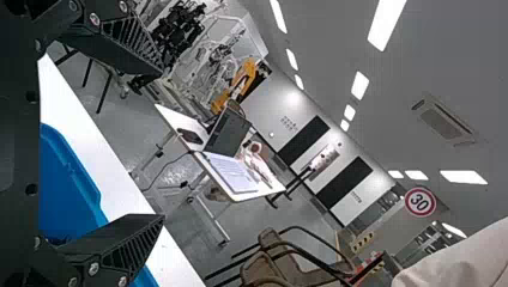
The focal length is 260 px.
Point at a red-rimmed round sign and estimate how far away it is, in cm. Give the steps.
Position in the image: (421, 200)
Endpoints: (405, 202), (435, 202)
Size in the image = 435 - 405 = 30 px
True size ≈ 45.1 cm
Distance = focal length × true size / size in the image = 260 × 45.1 / 30 = 390.9 cm
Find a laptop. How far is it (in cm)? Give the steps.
Position in the image: (230, 130)
Endpoints: (224, 109), (233, 191)
Size in the image = √((233 - 224)² + (191 - 109)²) = 82 px
True size ≈ 36.8 cm
Distance = focal length × true size / size in the image = 260 × 36.8 / 82 = 116.7 cm
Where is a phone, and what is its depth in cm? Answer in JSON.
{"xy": [189, 135], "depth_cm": 120.9}
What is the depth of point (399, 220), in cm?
699.8
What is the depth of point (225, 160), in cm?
132.6
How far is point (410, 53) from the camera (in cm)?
309.6
